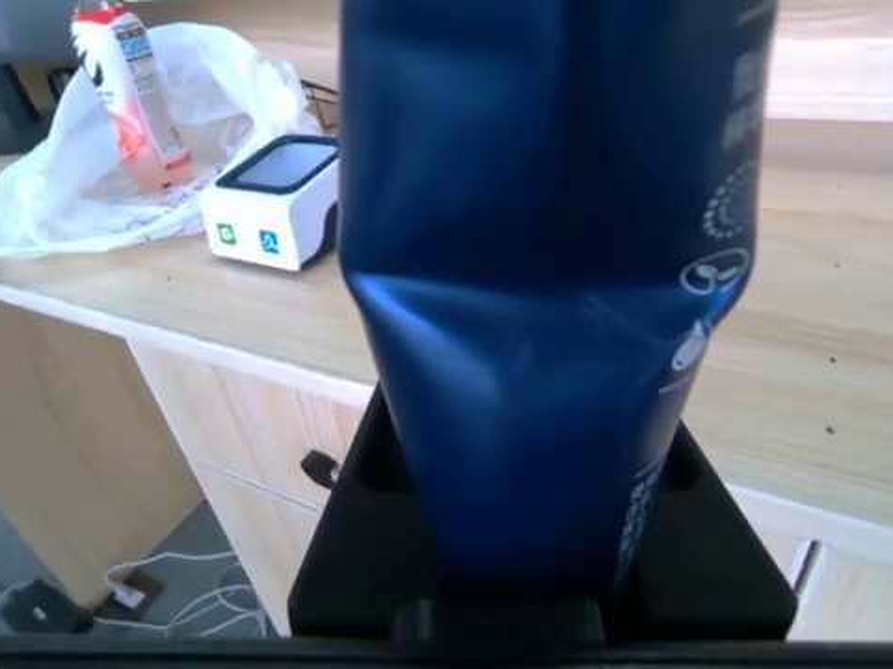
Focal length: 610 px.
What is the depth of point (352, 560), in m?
0.072
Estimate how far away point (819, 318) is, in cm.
34.7
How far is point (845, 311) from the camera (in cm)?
35.0
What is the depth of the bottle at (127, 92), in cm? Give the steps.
Physical size ≈ 5.9 cm
Edge pixels: (103, 101), (159, 81)
Size in pixels = √((159 - 103)² + (101 - 81)²) = 59 px
Depth = focal length · physical size / size in pixels = 610 · 5.9 / 59 = 61.0 cm
